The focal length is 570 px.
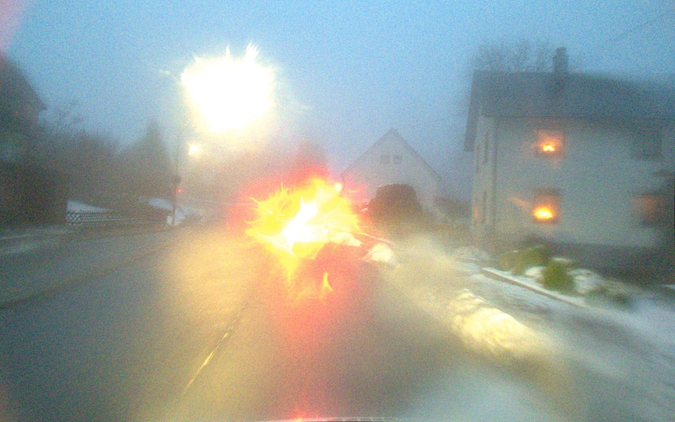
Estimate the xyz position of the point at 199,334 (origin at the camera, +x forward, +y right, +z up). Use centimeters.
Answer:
(689, -174, -147)

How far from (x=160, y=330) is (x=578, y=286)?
266 inches

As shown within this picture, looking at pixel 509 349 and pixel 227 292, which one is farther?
pixel 227 292

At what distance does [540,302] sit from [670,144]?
59.7 feet

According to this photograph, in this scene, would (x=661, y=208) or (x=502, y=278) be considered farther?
(x=661, y=208)

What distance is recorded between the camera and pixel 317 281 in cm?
1221

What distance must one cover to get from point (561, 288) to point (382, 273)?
16.1ft

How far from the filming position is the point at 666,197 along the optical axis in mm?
22762

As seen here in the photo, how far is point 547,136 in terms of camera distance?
2432 centimetres

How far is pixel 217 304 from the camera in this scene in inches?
352

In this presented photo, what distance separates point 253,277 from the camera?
1238cm

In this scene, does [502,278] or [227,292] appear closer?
[227,292]

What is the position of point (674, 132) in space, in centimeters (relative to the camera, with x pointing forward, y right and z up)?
(2385, 1394, 299)

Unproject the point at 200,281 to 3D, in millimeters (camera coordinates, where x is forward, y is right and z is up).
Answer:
(11472, -2872, -1418)

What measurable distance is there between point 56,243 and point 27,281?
758 centimetres

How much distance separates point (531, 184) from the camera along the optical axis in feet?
80.3

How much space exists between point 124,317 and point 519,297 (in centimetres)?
664

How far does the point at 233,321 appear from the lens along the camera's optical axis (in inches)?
300

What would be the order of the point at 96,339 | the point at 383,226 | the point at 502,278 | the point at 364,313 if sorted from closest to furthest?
the point at 96,339 → the point at 364,313 → the point at 502,278 → the point at 383,226

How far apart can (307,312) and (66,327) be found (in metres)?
3.23

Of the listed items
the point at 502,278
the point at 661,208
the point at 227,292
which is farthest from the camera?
the point at 661,208

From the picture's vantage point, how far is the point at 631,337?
22.5ft

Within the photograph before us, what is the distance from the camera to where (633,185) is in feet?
78.3
